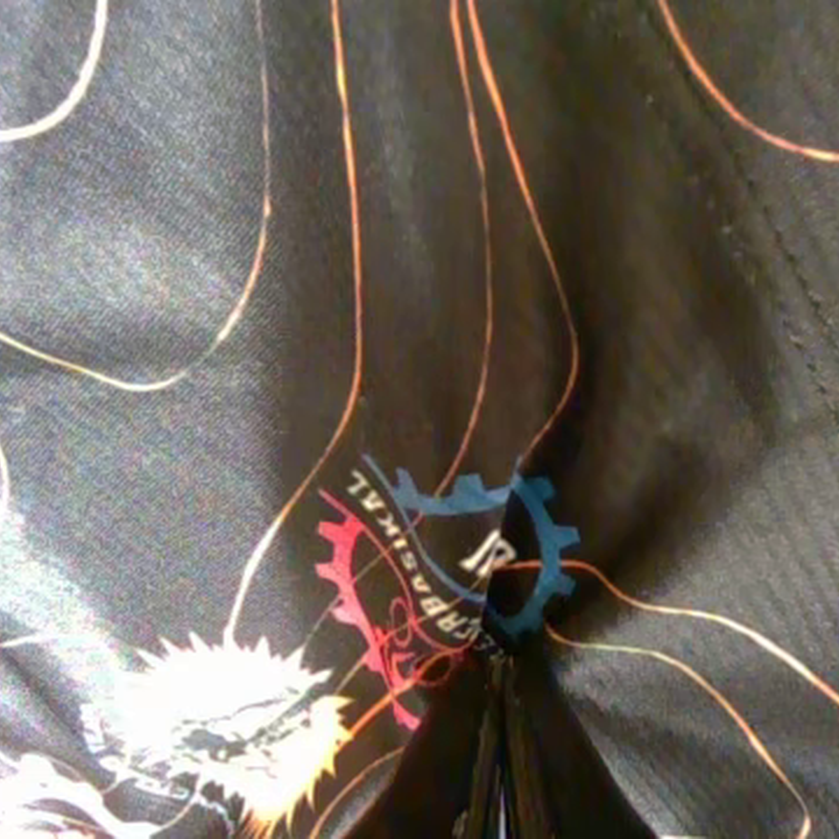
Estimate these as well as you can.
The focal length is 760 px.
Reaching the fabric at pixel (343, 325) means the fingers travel 2 centimetres to the left, 5 centimetres up and 1 centimetre forward.
